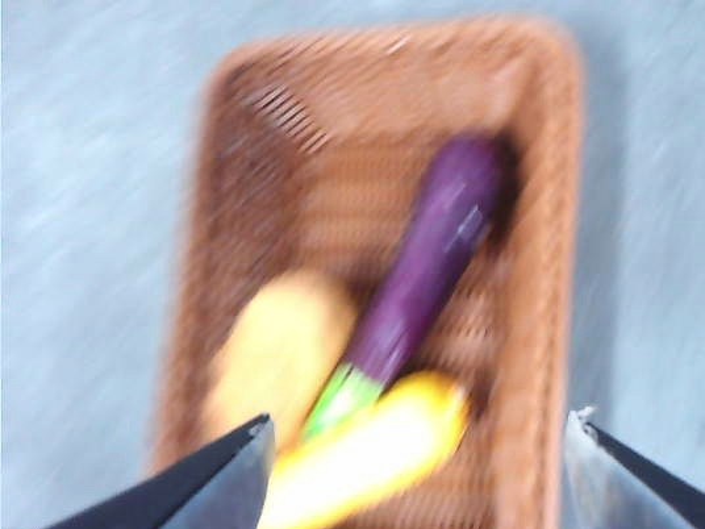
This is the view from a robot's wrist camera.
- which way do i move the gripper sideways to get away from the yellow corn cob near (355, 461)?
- Right
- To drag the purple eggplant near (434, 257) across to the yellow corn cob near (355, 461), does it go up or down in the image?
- Down
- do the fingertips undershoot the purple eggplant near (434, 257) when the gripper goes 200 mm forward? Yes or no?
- No
